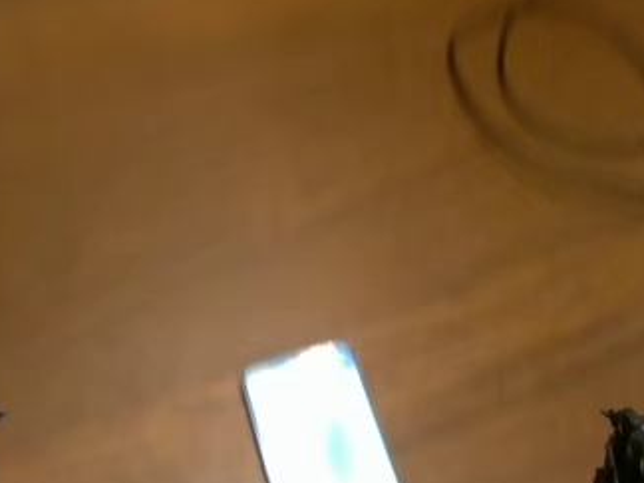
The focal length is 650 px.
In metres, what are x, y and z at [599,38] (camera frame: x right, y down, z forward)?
(0.269, -0.197, 0.626)

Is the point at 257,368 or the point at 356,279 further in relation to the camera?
the point at 356,279

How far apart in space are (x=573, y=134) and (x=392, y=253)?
0.21m

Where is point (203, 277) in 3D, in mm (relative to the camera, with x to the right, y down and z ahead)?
(-81, 24, 439)

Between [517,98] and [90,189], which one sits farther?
[517,98]

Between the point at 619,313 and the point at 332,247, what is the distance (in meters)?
0.22

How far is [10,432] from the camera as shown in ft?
1.22

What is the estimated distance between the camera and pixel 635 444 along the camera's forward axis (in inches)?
3.55

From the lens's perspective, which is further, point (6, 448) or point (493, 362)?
point (493, 362)

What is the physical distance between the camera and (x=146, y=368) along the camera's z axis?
0.40 meters

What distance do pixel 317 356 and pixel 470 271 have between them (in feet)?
0.44

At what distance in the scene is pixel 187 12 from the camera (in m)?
0.55

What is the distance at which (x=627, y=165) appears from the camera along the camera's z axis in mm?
555

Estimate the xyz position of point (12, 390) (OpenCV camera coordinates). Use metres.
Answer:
(-0.185, 0.089, 0.382)

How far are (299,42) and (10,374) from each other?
0.35 m

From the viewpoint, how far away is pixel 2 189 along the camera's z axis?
1.453 feet

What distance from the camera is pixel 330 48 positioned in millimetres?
560

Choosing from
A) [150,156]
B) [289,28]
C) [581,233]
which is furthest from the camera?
[289,28]

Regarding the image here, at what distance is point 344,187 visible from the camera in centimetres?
49.3

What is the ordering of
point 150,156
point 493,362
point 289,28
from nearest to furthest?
point 493,362 < point 150,156 < point 289,28

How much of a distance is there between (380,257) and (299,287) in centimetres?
6.5

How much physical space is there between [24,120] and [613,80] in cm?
51.3

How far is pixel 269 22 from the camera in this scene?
561 mm
